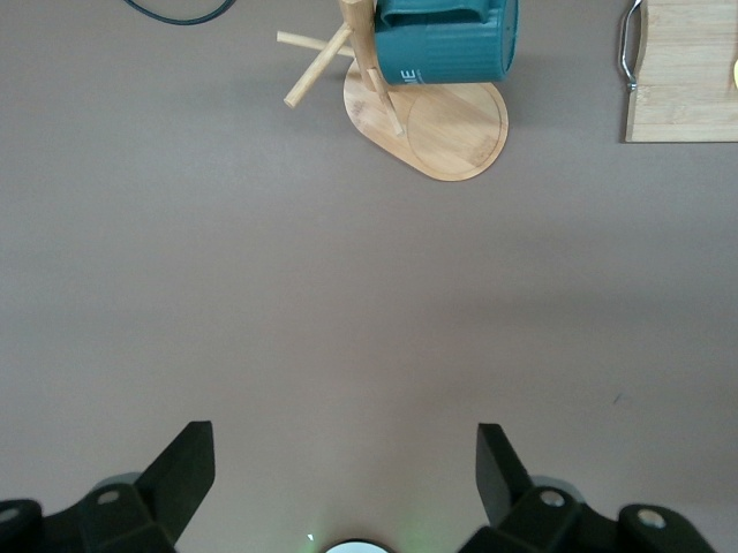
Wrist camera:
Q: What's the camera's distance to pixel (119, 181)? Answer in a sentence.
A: Looking through the camera, pixel (119, 181) is about 61.0 cm away.
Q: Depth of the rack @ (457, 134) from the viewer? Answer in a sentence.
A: The distance between the lens and the rack @ (457, 134) is 57.0 cm.
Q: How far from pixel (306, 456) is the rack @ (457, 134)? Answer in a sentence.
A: The straight-line distance between the rack @ (457, 134) and pixel (306, 456) is 51.7 cm.
